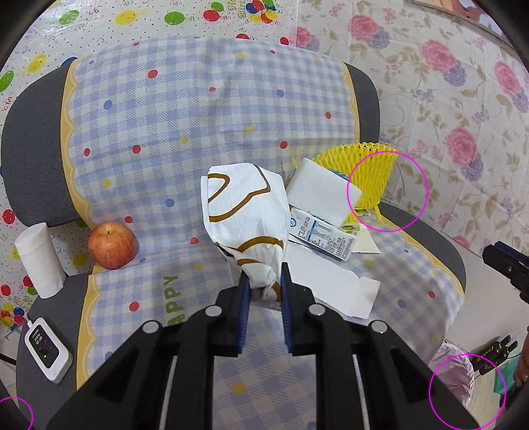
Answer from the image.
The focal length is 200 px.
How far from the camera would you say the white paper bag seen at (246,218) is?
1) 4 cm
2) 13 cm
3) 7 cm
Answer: 2)
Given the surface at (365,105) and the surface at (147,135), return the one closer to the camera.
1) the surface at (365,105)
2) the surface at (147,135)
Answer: 2)
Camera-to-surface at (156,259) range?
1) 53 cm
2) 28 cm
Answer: 2)
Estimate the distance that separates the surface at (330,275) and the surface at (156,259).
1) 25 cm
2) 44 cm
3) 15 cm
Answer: 1)
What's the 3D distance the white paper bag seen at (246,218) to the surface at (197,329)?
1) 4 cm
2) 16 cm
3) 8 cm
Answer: 3)
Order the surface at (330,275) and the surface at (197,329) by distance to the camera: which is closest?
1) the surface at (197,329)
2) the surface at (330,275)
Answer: 1)
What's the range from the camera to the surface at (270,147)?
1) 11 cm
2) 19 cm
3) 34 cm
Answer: 3)
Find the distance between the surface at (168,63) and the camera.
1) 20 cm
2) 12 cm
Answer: 1)
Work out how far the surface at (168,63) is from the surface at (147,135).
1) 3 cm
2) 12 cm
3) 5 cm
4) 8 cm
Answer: 2)
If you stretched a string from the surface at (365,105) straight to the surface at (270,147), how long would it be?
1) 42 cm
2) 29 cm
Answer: 2)
